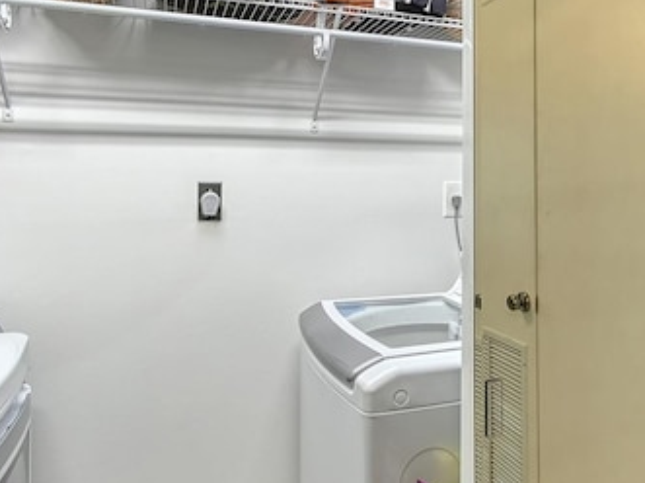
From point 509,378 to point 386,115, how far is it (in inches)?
38.1

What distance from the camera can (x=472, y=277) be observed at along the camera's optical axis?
1034 millimetres

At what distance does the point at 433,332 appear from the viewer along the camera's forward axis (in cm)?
171

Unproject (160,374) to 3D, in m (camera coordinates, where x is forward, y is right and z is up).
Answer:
(1.78, -0.48, -0.39)

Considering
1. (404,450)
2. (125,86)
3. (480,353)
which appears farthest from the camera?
(125,86)

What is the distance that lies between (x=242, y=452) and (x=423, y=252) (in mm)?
879

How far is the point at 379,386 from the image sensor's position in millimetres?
1258

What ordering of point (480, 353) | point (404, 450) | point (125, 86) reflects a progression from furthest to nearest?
1. point (125, 86)
2. point (404, 450)
3. point (480, 353)

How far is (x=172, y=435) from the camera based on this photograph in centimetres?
181

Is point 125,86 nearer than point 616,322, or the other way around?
point 616,322

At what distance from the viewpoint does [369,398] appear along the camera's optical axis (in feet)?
4.16

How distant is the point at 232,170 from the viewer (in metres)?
1.77

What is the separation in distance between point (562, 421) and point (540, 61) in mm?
844

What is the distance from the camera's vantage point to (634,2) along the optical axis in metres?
1.05

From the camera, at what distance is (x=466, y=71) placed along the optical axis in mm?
980

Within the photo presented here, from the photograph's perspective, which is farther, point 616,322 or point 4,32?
point 4,32

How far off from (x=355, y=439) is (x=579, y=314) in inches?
23.3

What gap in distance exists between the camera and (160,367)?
1.78 metres

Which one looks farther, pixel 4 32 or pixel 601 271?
pixel 4 32

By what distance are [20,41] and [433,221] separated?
139 cm

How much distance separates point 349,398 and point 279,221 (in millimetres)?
677

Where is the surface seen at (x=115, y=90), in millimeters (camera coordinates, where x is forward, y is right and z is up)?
(1644, -599, 452)

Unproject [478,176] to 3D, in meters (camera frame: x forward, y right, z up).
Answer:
(1.03, 0.30, 0.13)
